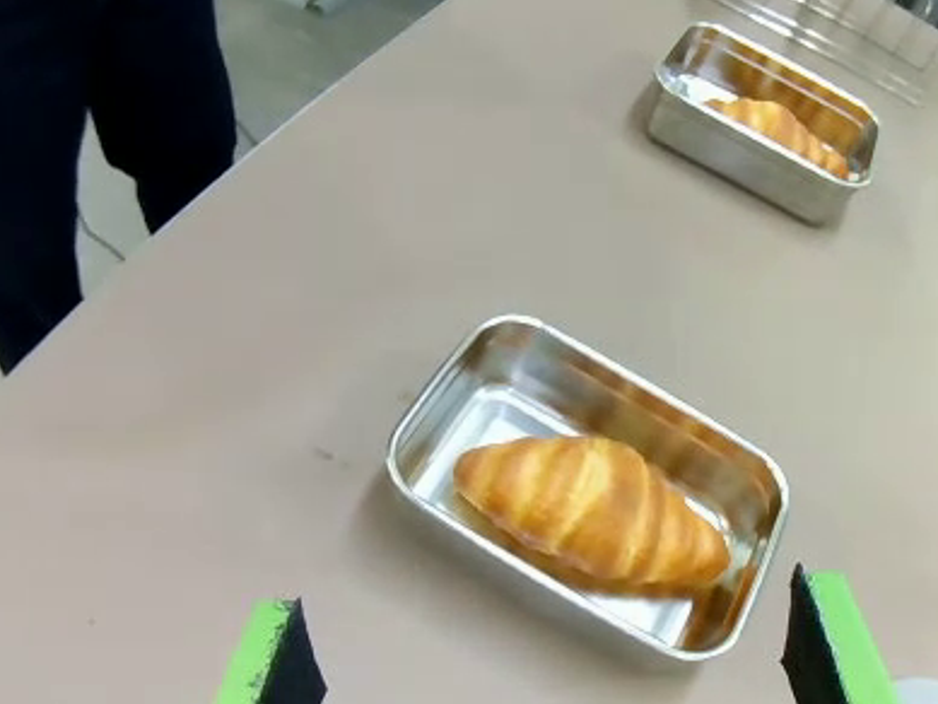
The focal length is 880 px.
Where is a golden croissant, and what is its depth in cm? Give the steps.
Pixel: (582, 500)
Endpoints: (476, 448), (724, 567)
Apparent span = sqrt((724 - 476)^2 + (567 - 448)^2) = 275 px
Real span ≈ 14.3 cm
Distance = focal length * real span / apparent span = 880 * 14.3 / 275 = 45.8 cm
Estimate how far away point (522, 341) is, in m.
0.47
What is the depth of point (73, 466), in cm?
40.6
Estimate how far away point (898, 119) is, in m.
0.80
